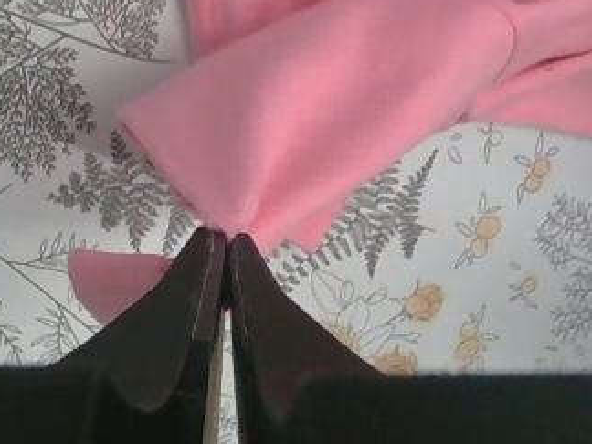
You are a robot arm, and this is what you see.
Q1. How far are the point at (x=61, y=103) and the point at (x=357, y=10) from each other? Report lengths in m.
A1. 0.107

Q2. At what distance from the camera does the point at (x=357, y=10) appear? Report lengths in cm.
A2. 24.4

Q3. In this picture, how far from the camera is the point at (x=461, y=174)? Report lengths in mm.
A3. 316

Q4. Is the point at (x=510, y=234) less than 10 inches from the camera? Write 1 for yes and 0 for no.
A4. 0

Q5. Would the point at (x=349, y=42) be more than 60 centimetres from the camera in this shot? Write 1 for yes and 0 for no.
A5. 0

